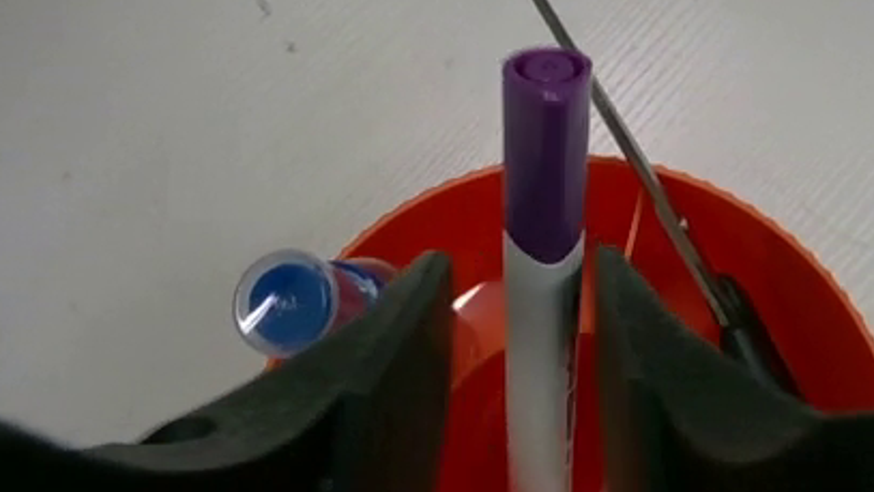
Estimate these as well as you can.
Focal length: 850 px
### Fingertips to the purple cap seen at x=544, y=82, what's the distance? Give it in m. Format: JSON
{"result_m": 0.050}

